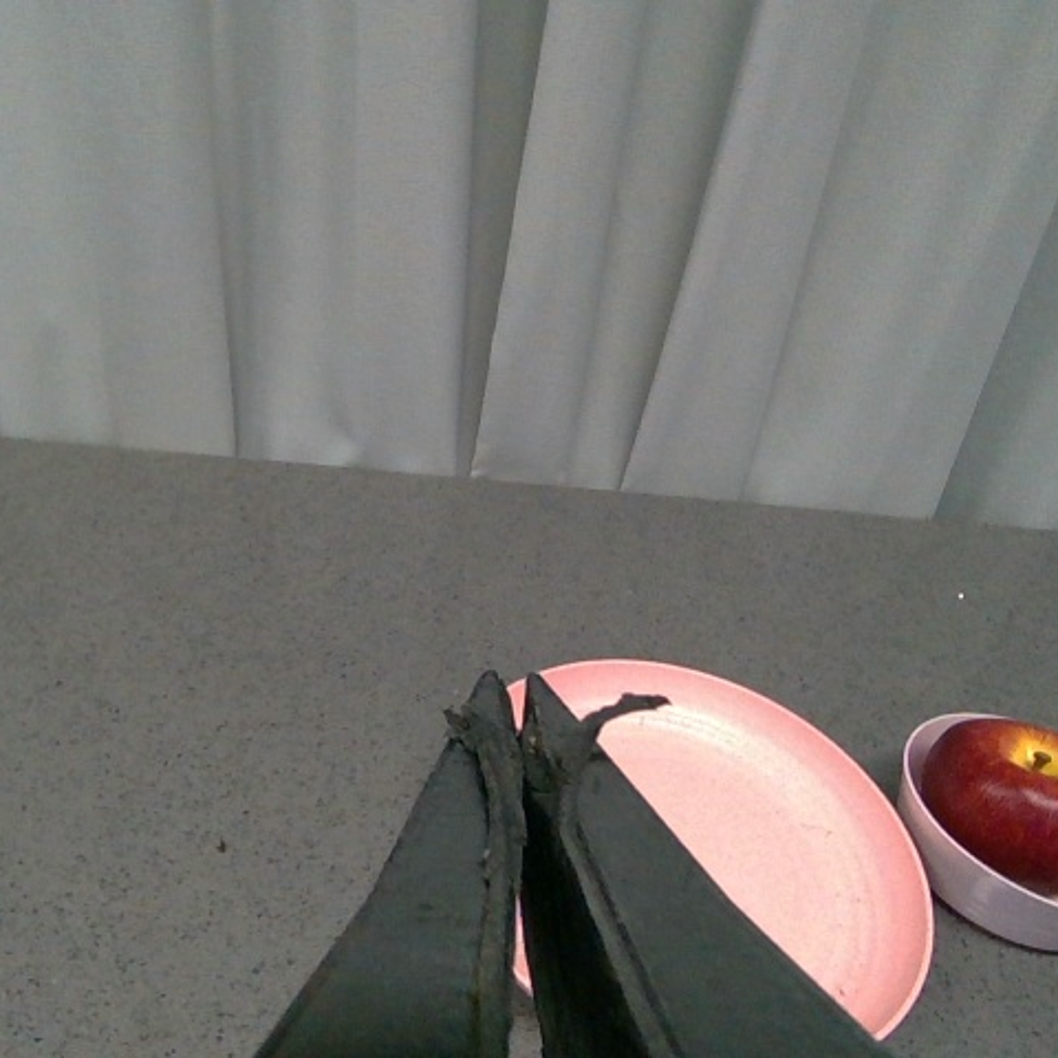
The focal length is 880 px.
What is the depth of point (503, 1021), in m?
0.064
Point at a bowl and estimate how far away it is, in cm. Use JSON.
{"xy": [990, 893], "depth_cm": 39.0}
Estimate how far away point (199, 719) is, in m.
0.487
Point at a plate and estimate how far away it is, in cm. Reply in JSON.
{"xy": [774, 829], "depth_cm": 44.0}
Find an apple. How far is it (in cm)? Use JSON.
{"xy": [1021, 803], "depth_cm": 39.0}
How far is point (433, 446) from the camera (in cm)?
72.4
